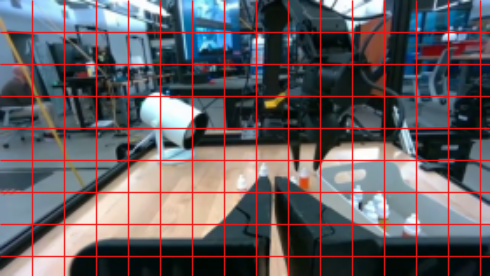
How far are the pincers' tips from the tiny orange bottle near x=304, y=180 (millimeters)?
398
